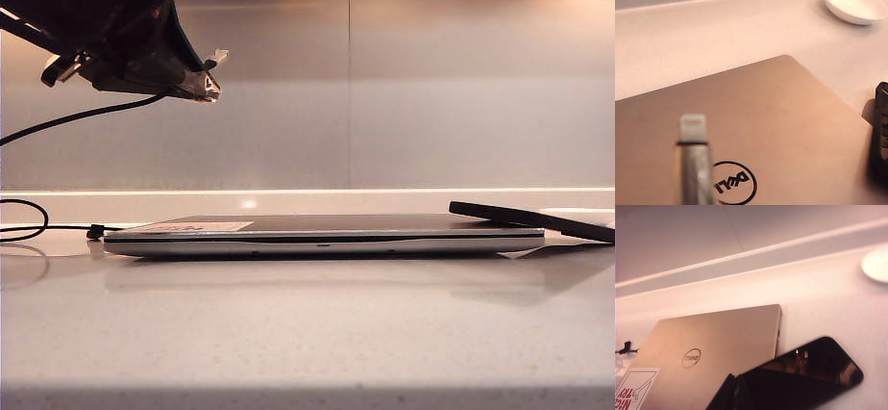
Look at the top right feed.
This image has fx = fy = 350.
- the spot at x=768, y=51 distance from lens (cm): 43.8
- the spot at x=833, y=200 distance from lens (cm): 26.6
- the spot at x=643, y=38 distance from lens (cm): 39.8
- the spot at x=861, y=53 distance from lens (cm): 48.4
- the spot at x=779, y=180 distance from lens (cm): 26.9
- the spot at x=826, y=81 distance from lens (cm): 41.9
